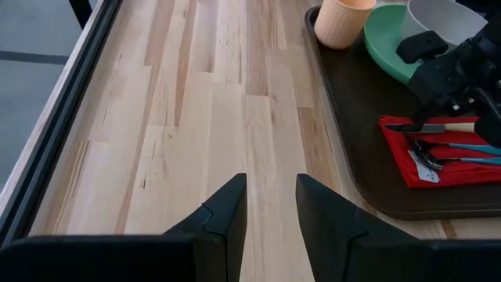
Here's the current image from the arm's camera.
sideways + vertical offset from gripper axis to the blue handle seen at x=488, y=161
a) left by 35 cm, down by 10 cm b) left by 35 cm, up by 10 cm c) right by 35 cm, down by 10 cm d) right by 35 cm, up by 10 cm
c) right by 35 cm, down by 10 cm

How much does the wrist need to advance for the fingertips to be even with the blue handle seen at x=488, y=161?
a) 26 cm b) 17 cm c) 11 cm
a) 26 cm

